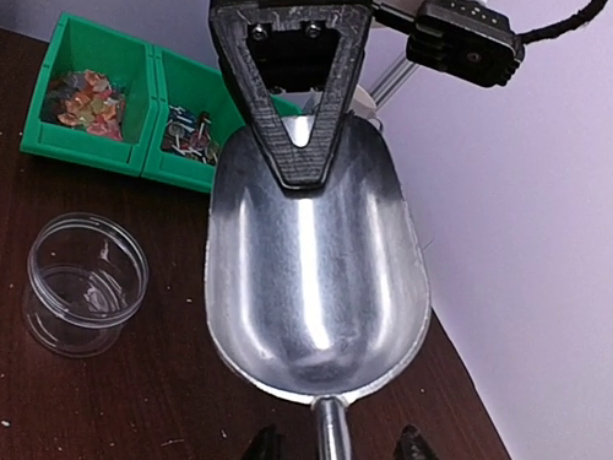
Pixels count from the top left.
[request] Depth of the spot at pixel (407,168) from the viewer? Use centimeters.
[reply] Approx. 74.3 cm
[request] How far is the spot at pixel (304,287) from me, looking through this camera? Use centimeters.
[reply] Approx. 13.5 cm
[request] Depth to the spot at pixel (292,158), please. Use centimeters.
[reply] Approx. 14.9 cm
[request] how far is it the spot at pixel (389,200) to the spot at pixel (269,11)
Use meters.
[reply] Approx. 0.090 m
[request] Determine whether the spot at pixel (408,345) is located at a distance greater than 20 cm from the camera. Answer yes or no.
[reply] No
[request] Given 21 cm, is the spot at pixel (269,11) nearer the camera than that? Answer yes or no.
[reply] Yes
